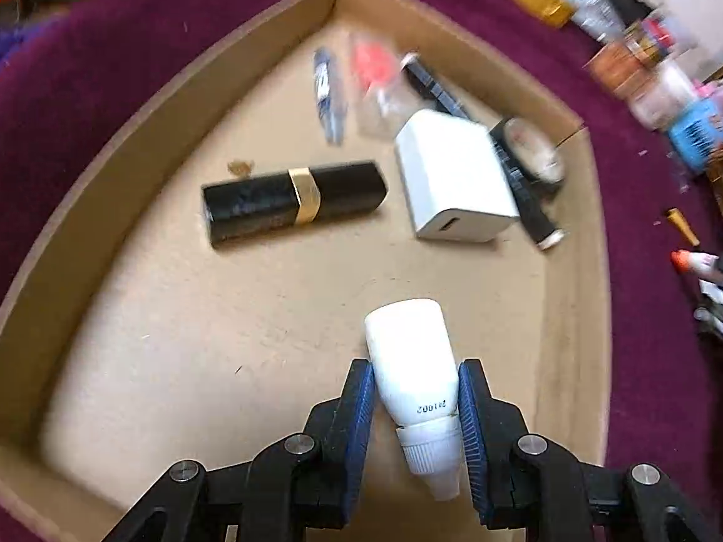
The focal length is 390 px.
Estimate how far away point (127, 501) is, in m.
0.081
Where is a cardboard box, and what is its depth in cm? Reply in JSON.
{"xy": [140, 347], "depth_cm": 10.5}
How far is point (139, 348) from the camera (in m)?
0.104
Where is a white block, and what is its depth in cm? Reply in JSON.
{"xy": [457, 189], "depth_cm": 16.9}
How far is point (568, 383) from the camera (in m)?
0.167
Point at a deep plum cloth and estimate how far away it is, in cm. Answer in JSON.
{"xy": [655, 400], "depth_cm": 23.5}
